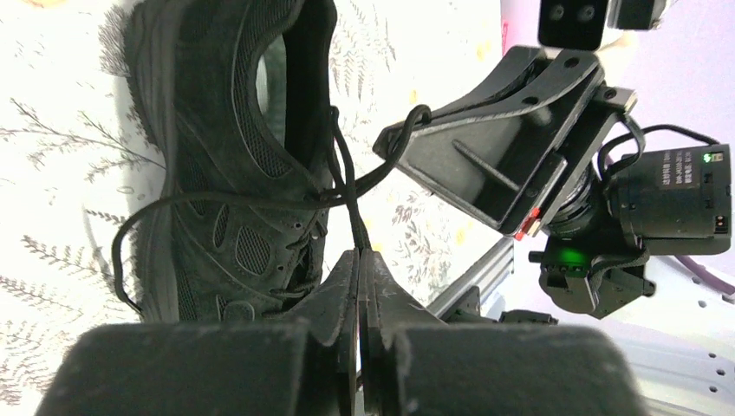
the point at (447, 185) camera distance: 0.19 m
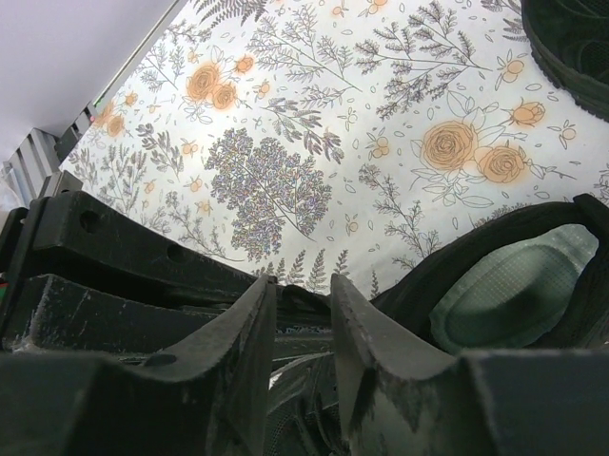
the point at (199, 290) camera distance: 0.15 m
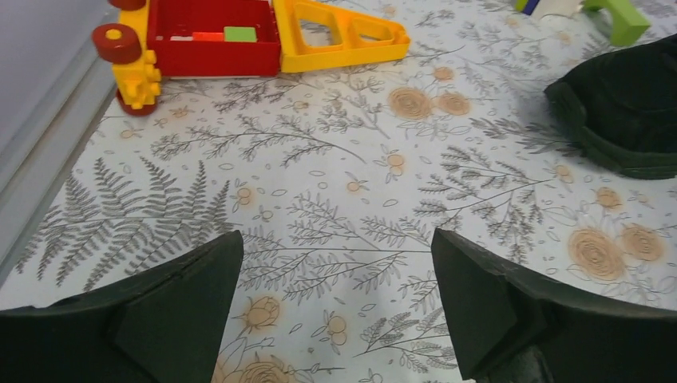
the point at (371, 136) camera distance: 0.28 m
